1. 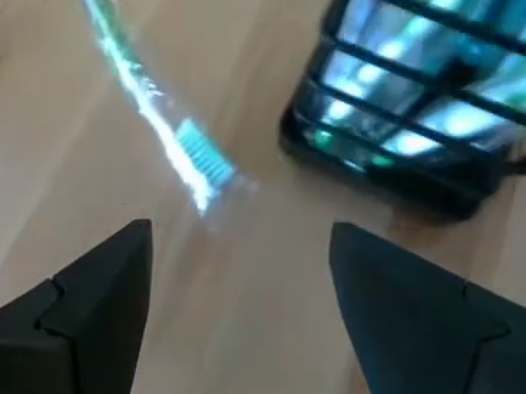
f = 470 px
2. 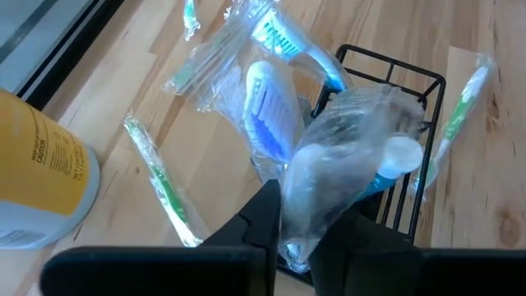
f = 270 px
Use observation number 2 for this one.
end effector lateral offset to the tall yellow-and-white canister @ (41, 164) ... 17 centimeters left
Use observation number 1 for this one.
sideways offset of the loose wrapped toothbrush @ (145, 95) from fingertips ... 3 centimeters left
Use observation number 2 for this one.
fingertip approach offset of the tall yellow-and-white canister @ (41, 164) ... 7 centimeters
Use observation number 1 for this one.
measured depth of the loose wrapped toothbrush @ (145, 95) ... 21 centimeters
